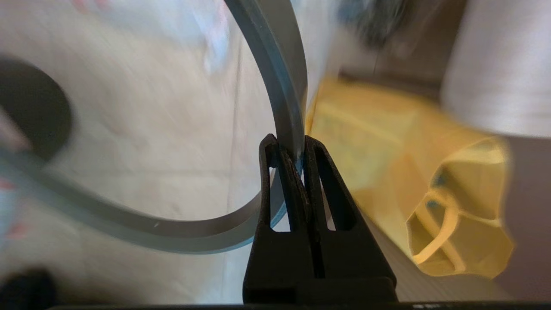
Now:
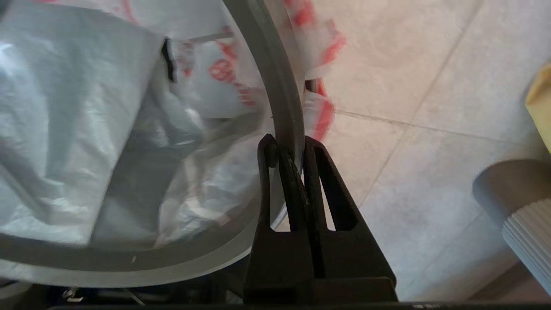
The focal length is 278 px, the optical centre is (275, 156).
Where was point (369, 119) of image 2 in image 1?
[198, 176]
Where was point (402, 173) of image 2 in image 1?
hidden
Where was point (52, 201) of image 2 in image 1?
out of view
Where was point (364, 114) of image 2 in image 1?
[192, 173]
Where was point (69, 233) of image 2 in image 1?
out of view
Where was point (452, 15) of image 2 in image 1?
[223, 99]
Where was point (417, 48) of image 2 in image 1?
[210, 122]
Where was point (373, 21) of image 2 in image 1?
[169, 110]
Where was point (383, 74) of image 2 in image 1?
[193, 143]
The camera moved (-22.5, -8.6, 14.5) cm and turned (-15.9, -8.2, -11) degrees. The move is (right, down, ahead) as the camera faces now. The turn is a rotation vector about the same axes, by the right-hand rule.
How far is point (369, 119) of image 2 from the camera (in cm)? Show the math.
Match in image 1: (198, 176)
Lens distortion: small
Corrected for the turn = (198, 176) rotated by (15.9, 8.2, 11) degrees = (243, 88)
Disparity in x = 243 - 369 = -126 px
Pixels from centre = 243 - 275 = -32 px
Depth = (focal length * move right - pixels from centre * move ahead) / disparity = (278 * (-22.5) - (-32) * 14.5) / (-126) = (-6255 - (-464)) / (-126) = -5791 / (-126) = 46.0 cm
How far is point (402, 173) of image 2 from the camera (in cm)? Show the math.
Match in image 1: hidden, so can't triangulate
Estimated depth ≈ 53.8 cm
